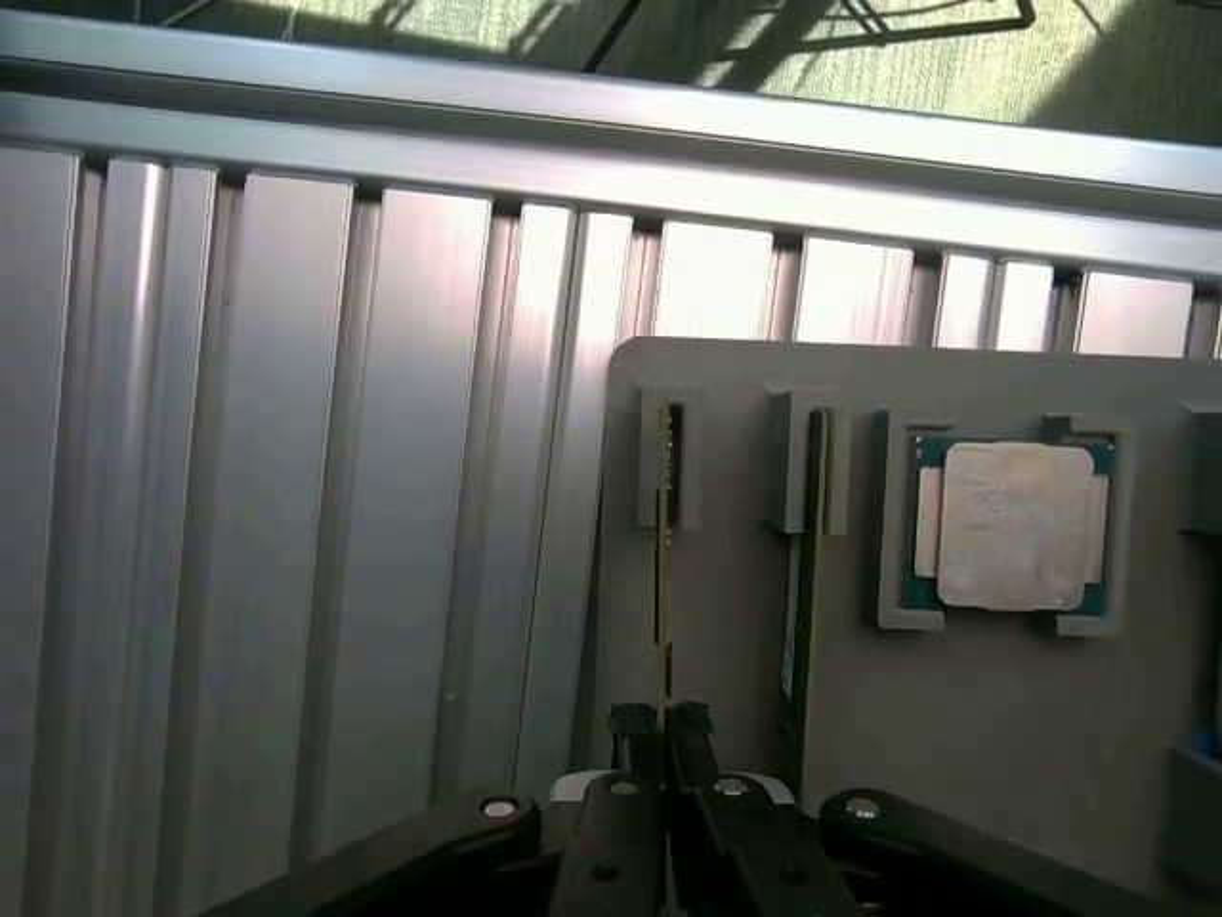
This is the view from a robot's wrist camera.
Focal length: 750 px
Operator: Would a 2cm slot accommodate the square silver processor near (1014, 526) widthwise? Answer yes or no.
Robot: No
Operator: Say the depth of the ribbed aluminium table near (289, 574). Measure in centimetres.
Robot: Looks like 21.6cm.
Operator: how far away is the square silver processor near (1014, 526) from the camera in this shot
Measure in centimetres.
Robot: The camera is 19.3cm from the square silver processor near (1014, 526).
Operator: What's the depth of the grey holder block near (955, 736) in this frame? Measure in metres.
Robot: 0.208m, roughly.
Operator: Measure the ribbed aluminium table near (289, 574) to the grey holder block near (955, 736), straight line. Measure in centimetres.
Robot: About 19.4cm.
